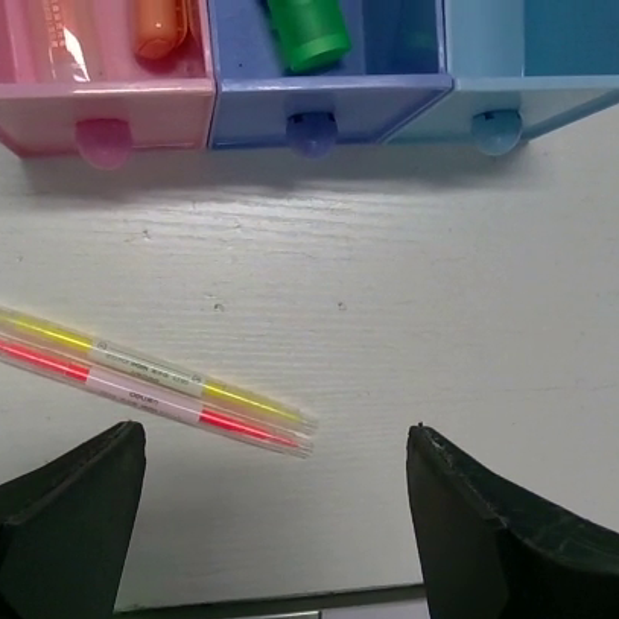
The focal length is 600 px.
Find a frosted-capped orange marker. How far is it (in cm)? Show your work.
Position in the image: (161, 23)
Edges: (136, 30), (187, 30)
Span in the image = 187 - 136 = 51 px
Real span ≈ 1.9 cm
Distance = focal length · real span / span in the image = 600 · 1.9 / 51 = 22.4 cm
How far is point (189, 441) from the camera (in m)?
0.26
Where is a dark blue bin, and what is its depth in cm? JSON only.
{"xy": [344, 113], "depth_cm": 21.0}
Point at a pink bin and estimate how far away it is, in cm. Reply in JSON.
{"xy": [134, 105], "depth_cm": 18.2}
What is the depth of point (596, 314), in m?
0.29
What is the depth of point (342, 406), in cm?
27.1
